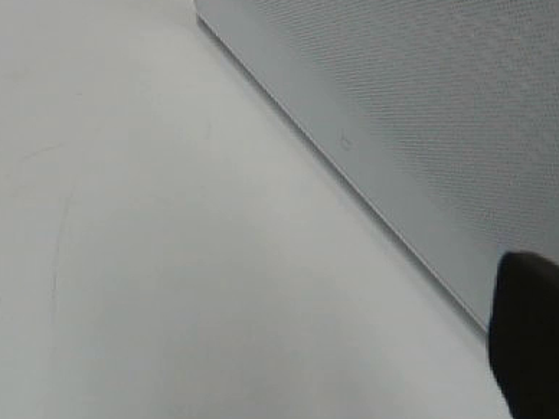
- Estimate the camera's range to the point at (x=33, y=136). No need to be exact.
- I'd say 18 in.
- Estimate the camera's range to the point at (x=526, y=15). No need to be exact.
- I'd say 12 in.
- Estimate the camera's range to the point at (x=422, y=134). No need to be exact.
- I'd say 15 in.
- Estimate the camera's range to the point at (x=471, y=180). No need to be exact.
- I'd say 14 in.
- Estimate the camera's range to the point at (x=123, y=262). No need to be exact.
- I'd say 16 in.
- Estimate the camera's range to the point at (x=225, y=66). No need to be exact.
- I'd say 21 in.
